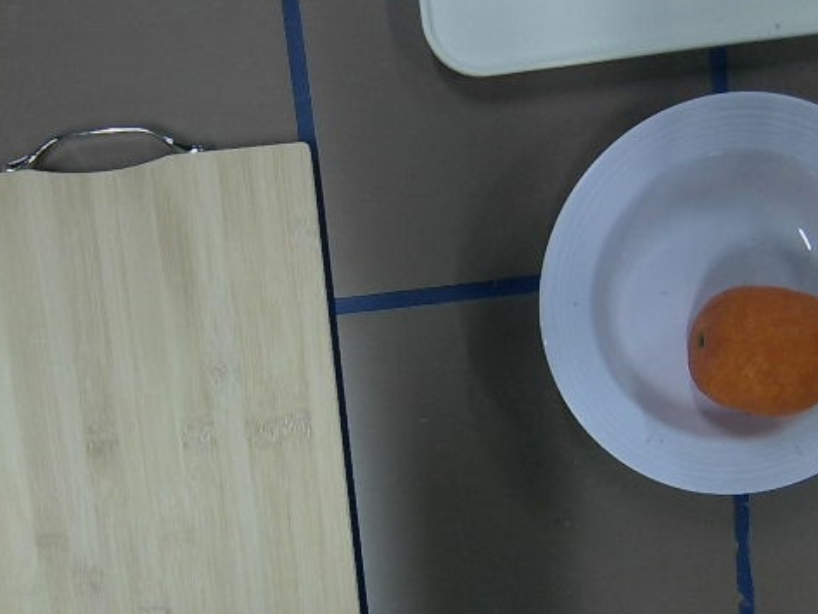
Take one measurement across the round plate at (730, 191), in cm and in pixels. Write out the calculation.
Actual span ≈ 22.1 cm
Edges: (729, 94), (729, 492)
Apparent span = 492 - 94 = 398 px
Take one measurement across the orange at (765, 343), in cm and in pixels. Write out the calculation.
Actual span ≈ 6.8 cm
Edges: (758, 414), (772, 287)
Apparent span = sqrt((772 - 758)^2 + (414 - 287)^2) = 128 px
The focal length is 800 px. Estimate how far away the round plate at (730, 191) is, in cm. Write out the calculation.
Distance from the camera = focal length * actual span / apparent span = 800 * 22.1 / 398 = 44.4 cm
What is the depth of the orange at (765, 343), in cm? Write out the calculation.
Distance from the camera = focal length * actual span / apparent span = 800 * 6.8 / 128 = 42.5 cm
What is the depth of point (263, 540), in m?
0.487
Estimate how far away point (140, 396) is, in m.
0.475
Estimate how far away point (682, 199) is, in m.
0.457
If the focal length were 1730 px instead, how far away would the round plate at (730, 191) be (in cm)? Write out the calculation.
Distance from the camera = focal length * actual span / apparent span = 1730 * 22.1 / 398 = 96.1 cm
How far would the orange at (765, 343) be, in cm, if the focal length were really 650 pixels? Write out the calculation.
Distance from the camera = focal length * actual span / apparent span = 650 * 6.8 / 128 = 34.5 cm
